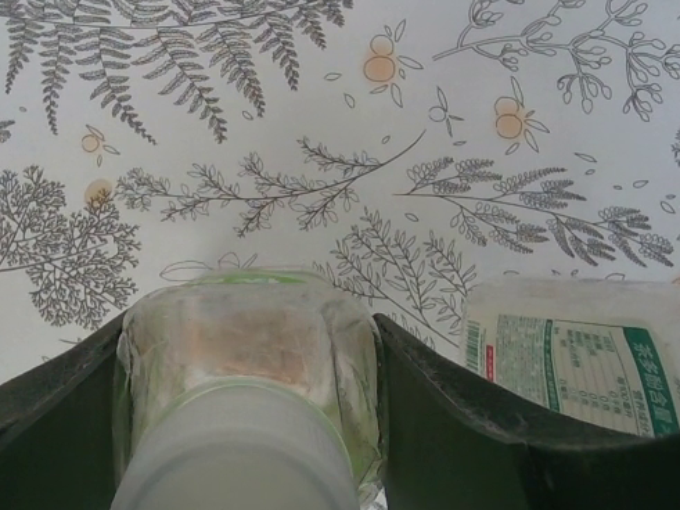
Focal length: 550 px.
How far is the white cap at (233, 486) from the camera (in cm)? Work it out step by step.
Actual size ≈ 3.8 cm
Opposite edges: (121, 486), (353, 486)
Apparent size = 353 - 121 = 232 px
Distance from the camera = focal length × actual size / apparent size = 550 × 3.8 / 232 = 9.0 cm
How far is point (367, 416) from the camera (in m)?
0.125
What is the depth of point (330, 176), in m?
0.226
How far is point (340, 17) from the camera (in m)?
0.228
